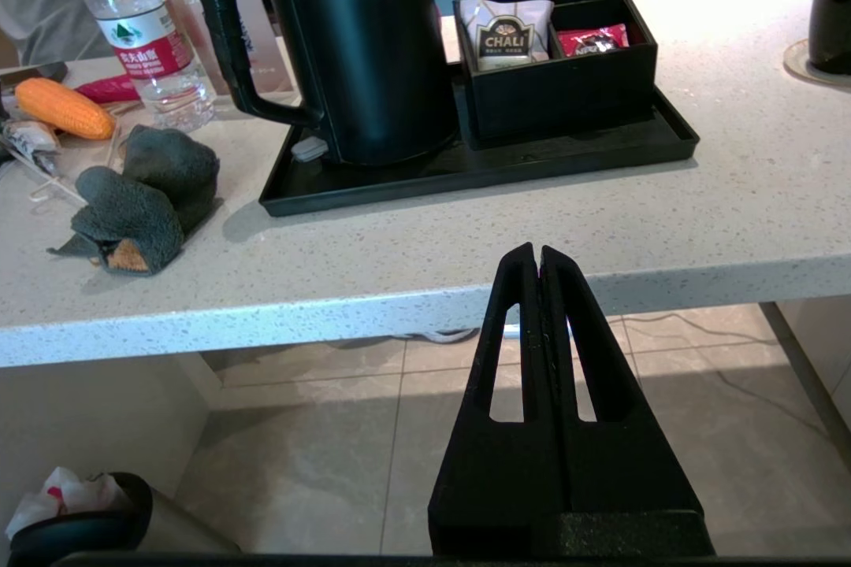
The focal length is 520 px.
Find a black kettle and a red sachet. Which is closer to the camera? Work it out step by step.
Black kettle: pixel (364, 44), depth ≈ 40.1 cm
Red sachet: pixel (603, 38), depth ≈ 49.8 cm
Compare the depths: 40.1 < 49.8
Closer to the camera: black kettle
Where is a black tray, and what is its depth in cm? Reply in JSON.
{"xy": [315, 186], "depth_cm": 45.2}
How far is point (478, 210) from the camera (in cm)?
40.8
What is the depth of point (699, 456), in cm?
116.7
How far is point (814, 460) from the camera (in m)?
1.131
